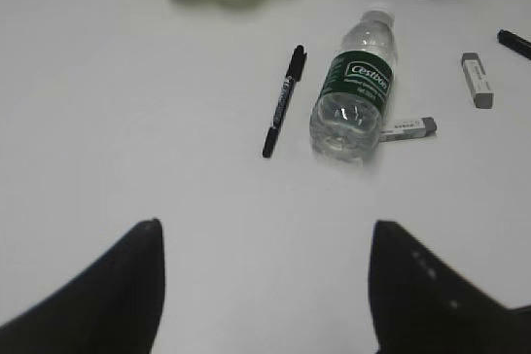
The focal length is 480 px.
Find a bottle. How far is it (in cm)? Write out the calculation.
Pixel: (348, 110)
Edges: (328, 73), (390, 89)
Size in pixels = sqrt((390 - 328)**2 + (89 - 73)**2) = 64 px
Real size ~ 5.4 cm
Depth = focal length * real size / size in pixels = 480 * 5.4 / 64 = 40.5 cm
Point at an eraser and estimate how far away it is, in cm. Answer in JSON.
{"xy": [474, 70], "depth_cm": 47.0}
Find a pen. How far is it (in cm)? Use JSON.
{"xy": [297, 65], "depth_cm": 47.9}
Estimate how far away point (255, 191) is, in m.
0.40
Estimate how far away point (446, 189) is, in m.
0.40
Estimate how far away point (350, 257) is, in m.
0.36
